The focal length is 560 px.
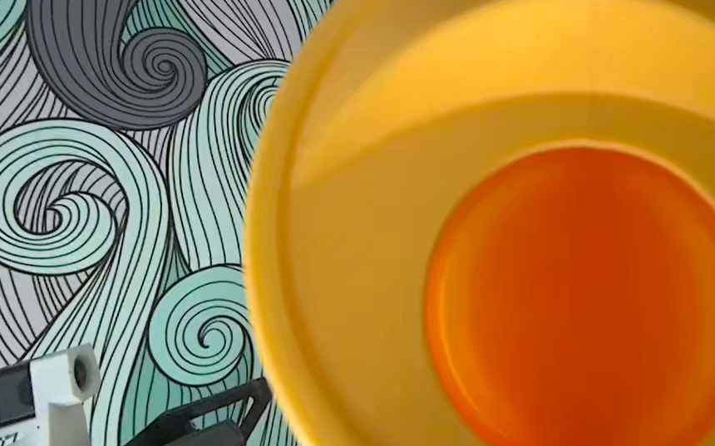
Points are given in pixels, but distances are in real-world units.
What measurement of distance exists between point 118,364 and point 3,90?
315 mm

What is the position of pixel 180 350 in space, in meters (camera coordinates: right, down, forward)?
(-0.203, 0.146, 0.836)

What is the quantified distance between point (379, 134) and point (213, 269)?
785mm

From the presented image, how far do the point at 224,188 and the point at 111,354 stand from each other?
0.711 feet

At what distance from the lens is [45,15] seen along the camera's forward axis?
0.767m

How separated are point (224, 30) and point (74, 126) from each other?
0.197 metres

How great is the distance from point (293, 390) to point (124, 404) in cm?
81.4

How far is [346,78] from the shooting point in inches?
2.94

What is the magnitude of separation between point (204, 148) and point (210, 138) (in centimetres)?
1.4

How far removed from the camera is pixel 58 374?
40.8cm

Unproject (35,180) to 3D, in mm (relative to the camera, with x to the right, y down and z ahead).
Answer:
(-336, -50, 776)

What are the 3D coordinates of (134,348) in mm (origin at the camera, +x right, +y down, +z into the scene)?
(-249, 137, 821)

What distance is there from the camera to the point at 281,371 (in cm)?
7.1

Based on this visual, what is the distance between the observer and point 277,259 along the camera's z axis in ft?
0.242

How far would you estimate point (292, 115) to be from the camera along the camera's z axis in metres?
0.076

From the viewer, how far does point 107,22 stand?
0.786 metres

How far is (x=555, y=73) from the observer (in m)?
0.064

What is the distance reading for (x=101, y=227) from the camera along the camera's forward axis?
2.622 feet
